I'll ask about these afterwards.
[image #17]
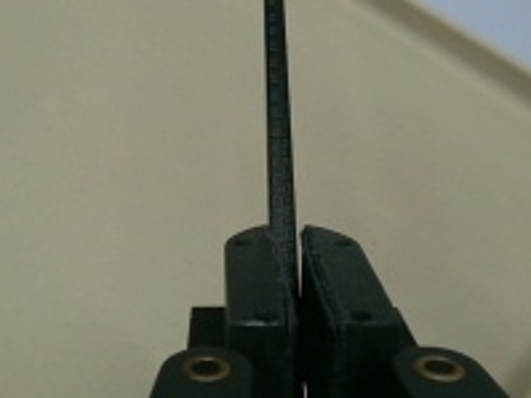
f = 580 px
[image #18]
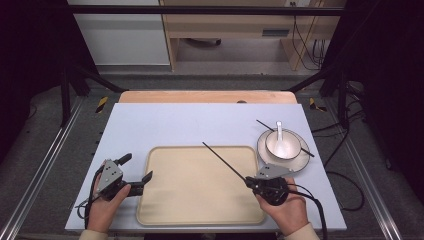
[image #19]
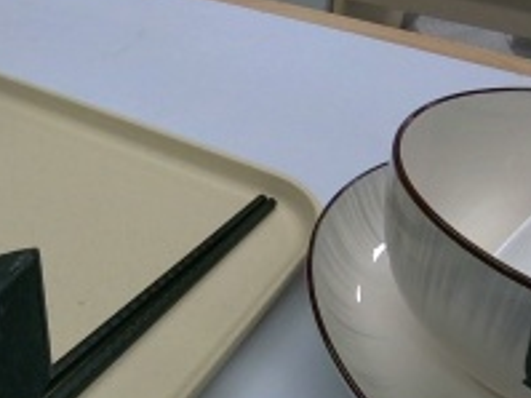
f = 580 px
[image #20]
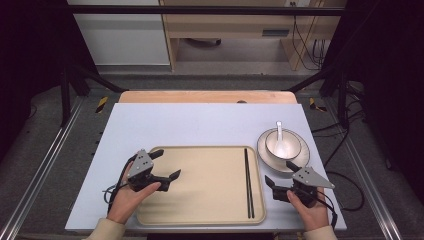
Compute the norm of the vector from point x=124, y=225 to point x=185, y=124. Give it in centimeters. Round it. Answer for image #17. approximately 5 cm
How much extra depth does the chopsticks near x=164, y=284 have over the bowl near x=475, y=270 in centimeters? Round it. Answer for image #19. approximately 8 cm
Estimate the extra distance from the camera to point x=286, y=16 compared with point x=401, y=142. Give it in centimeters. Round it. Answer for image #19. approximately 30 cm
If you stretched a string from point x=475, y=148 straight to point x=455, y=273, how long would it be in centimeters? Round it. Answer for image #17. approximately 6 cm
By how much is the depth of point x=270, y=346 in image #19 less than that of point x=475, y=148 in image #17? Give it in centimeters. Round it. 3 cm
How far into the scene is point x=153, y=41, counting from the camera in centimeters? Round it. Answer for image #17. approximately 25 cm
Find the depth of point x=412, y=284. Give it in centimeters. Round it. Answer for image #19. approximately 15 cm
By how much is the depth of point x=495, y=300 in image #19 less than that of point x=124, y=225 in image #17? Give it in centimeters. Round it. 7 cm
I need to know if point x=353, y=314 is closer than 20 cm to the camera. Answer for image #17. yep
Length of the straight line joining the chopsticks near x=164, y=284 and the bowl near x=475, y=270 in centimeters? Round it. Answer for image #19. approximately 11 cm
